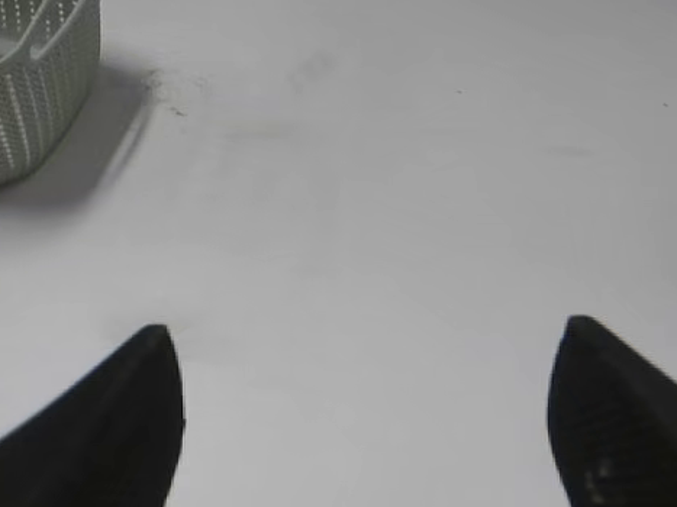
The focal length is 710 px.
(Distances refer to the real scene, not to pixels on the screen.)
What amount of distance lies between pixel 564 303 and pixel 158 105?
0.29 metres

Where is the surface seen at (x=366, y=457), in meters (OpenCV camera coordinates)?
(0.013, 0.094, 0.333)

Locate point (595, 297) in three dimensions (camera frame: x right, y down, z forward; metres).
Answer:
(0.142, 0.024, 0.388)

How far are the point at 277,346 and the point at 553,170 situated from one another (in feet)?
0.69

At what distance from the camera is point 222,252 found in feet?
1.32

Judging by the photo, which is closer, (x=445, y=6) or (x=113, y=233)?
(x=113, y=233)

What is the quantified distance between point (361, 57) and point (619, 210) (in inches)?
8.30

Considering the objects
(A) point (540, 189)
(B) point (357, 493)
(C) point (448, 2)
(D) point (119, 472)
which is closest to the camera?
(D) point (119, 472)

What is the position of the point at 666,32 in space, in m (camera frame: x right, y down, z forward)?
(0.254, -0.172, 0.537)

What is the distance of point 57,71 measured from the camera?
1.333 feet

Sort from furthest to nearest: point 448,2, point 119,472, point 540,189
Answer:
point 448,2, point 540,189, point 119,472

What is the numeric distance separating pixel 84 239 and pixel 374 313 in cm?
16.7

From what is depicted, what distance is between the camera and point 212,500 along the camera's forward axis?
12.63 inches

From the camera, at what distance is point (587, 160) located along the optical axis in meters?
0.45

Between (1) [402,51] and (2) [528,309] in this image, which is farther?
(1) [402,51]

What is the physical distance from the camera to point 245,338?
0.37 meters

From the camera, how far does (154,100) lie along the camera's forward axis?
477 mm

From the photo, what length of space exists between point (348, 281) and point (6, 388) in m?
0.17

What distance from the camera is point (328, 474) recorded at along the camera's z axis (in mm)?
328

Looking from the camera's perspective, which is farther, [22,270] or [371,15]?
[371,15]

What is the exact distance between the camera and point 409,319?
14.86 inches

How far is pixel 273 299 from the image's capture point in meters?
0.38

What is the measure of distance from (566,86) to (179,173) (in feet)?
0.90
